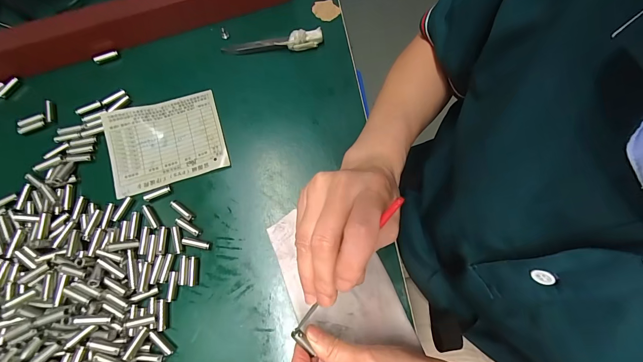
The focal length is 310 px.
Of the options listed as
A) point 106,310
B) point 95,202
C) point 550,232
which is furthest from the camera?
point 95,202

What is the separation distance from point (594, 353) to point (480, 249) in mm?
70

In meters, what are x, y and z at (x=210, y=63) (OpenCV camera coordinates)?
(-0.121, -0.128, 0.338)

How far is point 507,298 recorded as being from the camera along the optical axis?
0.19m

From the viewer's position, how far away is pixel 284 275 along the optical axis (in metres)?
0.27

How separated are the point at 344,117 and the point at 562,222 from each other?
211mm

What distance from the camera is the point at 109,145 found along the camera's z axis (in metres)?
0.30

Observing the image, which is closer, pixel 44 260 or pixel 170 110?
pixel 44 260

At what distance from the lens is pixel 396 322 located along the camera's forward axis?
0.26 m

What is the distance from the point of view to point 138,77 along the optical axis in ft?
1.08

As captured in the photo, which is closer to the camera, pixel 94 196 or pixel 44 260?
pixel 44 260

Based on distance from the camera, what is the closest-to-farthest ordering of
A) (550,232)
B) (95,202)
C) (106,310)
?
1. (550,232)
2. (106,310)
3. (95,202)

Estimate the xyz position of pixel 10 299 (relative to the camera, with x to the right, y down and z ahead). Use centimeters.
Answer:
(-24.9, 9.4, 24.7)

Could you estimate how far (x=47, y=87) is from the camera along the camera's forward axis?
32.5cm

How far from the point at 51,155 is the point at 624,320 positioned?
0.43 m

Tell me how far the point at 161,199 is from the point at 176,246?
48mm

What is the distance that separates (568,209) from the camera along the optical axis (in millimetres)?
146

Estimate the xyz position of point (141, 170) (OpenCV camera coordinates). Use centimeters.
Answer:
(-17.3, -1.0, 29.8)

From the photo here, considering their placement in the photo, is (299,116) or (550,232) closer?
(550,232)

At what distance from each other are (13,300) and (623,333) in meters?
0.40

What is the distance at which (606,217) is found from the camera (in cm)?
13.3

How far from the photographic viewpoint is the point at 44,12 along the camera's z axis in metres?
0.34

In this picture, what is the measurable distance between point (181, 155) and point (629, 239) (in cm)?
32.2
